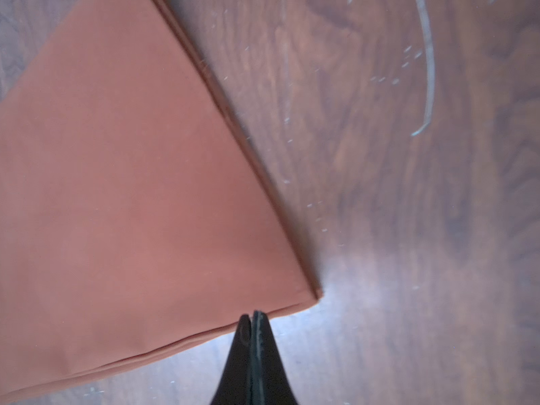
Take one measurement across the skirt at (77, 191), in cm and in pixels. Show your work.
True span ≈ 24.4 cm
Endpoints: (33, 61), (138, 366)
Span in the image = √((138 − 33)² + (366 − 61)²) = 323 px
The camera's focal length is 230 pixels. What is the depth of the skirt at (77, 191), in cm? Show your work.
Distance = focal length × true span / span in the image = 230 × 24.4 / 323 = 17.4 cm
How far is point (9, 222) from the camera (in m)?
0.201
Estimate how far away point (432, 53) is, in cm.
12.3
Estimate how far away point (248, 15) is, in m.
0.142
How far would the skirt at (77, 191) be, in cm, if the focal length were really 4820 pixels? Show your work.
Distance = focal length × true span / span in the image = 4820 × 24.4 / 323 = 364.1 cm
